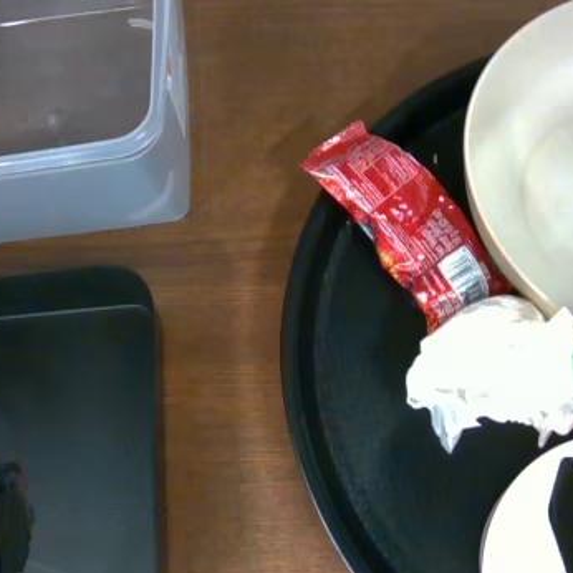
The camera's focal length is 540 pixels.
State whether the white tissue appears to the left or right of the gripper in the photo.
right
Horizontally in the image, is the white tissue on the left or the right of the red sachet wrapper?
right
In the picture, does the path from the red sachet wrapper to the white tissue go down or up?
down
